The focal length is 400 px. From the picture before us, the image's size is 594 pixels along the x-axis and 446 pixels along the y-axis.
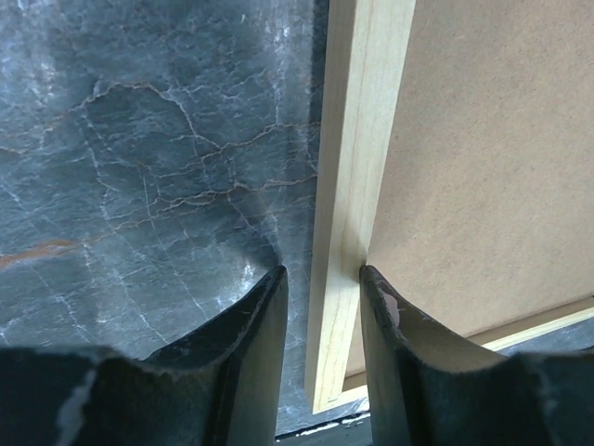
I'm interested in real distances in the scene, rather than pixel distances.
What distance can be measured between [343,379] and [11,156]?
0.566 feet

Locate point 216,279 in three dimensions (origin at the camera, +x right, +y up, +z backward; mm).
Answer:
(-28, -20, -146)

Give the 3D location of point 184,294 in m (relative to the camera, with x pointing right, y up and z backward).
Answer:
(-0.040, -0.025, -0.146)

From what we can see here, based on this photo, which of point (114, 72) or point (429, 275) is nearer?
point (114, 72)

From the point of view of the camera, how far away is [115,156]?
10.6 cm

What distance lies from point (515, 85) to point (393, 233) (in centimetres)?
6.4

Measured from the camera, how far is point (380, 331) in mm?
86

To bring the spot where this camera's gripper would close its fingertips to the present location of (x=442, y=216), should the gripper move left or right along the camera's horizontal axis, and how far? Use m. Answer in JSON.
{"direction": "right", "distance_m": 0.046}

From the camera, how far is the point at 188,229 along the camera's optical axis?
0.13 m

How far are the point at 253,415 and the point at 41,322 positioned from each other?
0.09m

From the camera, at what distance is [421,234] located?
15.4 cm

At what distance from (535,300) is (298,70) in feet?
0.67

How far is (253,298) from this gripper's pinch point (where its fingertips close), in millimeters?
46

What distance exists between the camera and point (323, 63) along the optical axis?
0.350 ft

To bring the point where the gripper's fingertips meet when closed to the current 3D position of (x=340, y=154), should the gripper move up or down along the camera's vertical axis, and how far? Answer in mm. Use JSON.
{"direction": "up", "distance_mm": 38}

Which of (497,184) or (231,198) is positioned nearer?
(231,198)

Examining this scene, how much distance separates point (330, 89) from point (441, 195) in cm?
6.3

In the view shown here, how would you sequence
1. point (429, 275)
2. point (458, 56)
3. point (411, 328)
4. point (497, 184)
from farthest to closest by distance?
point (429, 275), point (497, 184), point (458, 56), point (411, 328)

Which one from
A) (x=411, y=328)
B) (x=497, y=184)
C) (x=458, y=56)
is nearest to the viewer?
(x=411, y=328)

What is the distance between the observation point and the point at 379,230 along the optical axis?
0.14 m

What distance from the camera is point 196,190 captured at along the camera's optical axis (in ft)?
0.39

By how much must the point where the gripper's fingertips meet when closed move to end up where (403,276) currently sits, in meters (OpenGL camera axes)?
(0.036, -0.004, -0.019)

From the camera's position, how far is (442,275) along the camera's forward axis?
0.18m

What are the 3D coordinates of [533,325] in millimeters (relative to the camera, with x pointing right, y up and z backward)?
(147, -64, -237)

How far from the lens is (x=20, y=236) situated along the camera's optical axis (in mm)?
113

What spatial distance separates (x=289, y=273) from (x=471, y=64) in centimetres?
9.5

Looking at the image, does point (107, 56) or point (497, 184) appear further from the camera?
point (497, 184)
